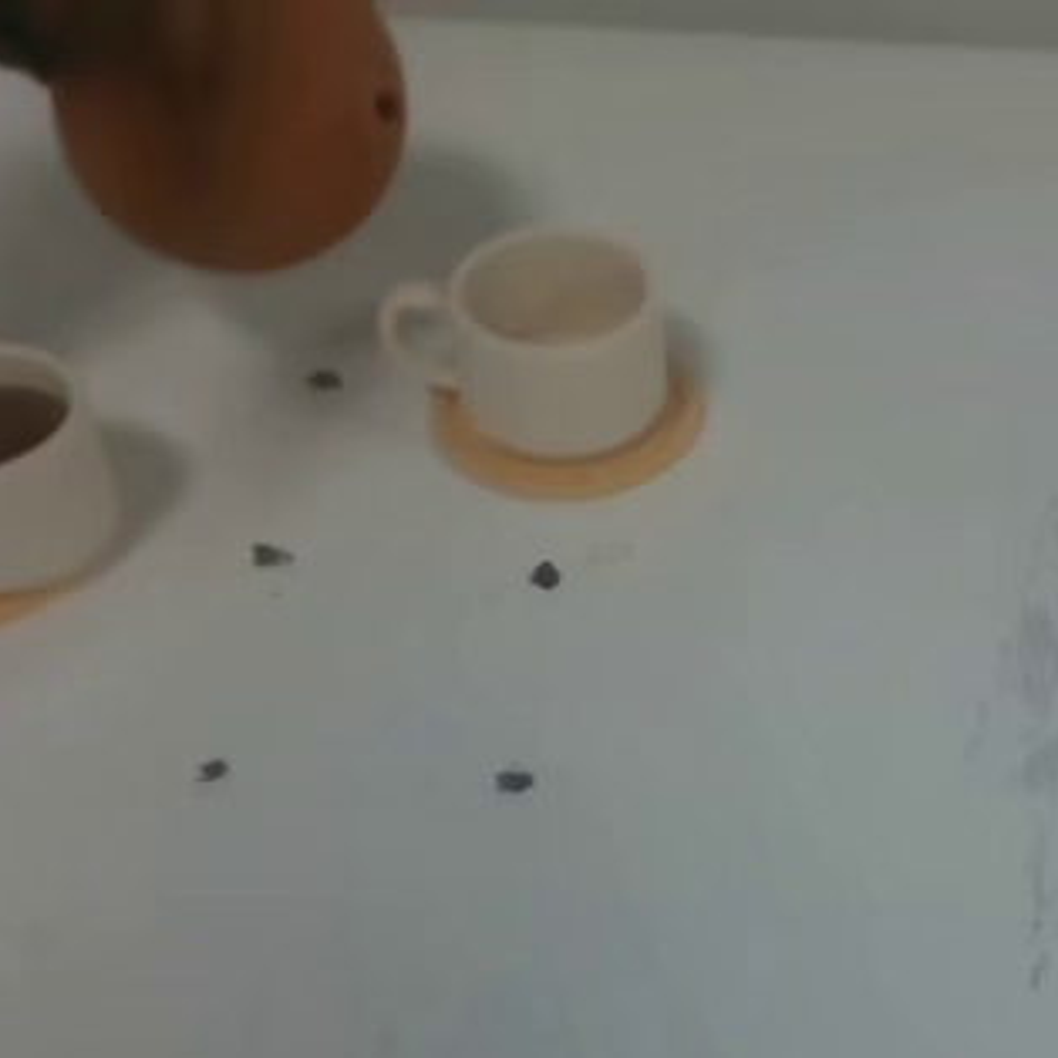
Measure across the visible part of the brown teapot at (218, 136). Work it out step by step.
Physical size ≈ 7.8 cm
Endpoints: (62, 136), (402, 136)
Size in the image = 402 - 62 = 340 px
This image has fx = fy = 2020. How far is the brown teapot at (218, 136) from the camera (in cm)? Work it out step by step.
Distance = focal length * physical size / size in the image = 2020 * 7.8 / 340 = 46.3 cm
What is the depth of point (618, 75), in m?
0.68
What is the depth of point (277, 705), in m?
0.48
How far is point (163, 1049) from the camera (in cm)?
41.0
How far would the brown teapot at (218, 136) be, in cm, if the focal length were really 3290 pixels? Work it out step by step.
Distance = focal length * physical size / size in the image = 3290 * 7.8 / 340 = 75.5 cm
